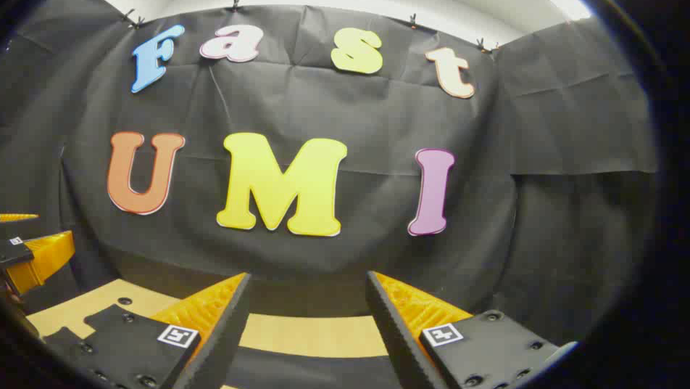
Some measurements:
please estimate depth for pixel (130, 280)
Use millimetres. 482 mm
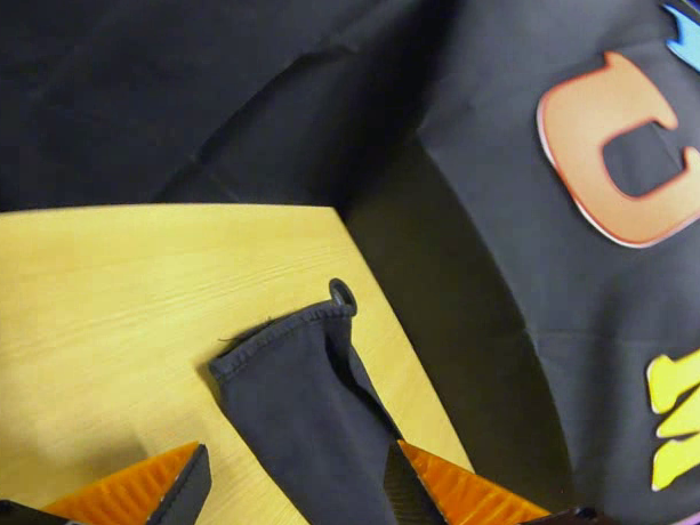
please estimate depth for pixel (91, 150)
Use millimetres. 432 mm
